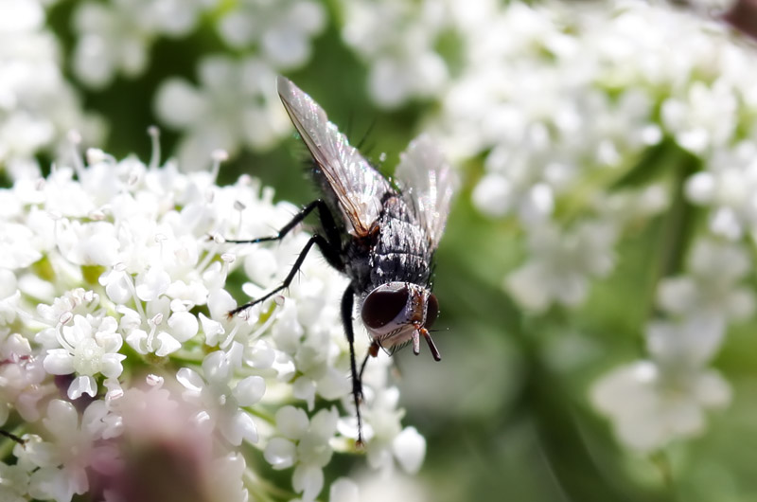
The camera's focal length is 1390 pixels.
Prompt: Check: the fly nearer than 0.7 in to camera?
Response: no

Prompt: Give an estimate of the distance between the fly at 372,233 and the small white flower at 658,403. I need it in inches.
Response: 0.6

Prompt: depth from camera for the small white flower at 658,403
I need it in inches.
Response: 1.9

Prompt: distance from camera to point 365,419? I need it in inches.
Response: 1.6

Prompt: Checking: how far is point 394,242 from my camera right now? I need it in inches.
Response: 1.5

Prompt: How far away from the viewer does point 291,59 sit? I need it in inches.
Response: 2.0

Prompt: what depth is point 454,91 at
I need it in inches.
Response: 2.0

